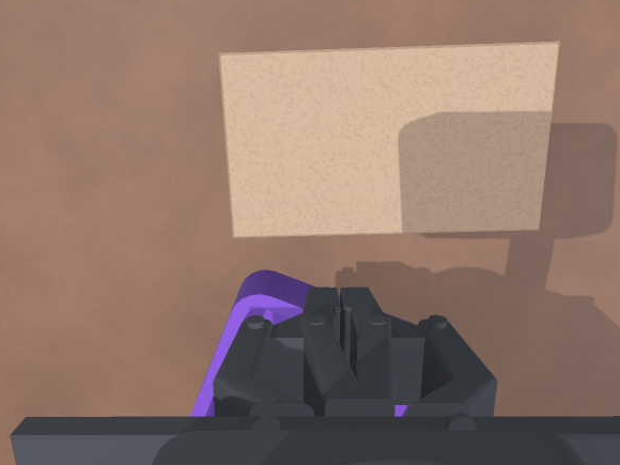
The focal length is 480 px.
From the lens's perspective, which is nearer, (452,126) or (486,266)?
(452,126)

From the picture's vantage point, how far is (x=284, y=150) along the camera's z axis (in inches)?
6.42

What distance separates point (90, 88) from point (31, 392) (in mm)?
149

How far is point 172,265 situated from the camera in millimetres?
213

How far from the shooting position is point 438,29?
0.605 feet

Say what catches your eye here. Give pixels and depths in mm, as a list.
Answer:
- box (387, 138): 162 mm

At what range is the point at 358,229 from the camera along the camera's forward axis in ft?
0.560

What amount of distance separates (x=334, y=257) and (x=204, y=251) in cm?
5.7

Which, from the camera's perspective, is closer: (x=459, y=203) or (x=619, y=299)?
(x=459, y=203)

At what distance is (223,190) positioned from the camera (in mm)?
203

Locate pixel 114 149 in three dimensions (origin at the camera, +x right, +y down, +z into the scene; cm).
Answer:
(-8.1, -3.5, 19.8)

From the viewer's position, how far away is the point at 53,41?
0.611 feet

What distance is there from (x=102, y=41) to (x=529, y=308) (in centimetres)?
21.3

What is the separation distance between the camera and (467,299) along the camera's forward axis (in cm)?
21.6

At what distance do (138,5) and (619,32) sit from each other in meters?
0.184

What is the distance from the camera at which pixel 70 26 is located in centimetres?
18.5

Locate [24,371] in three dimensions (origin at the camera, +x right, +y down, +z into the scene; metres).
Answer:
(-0.137, 0.066, 0.228)
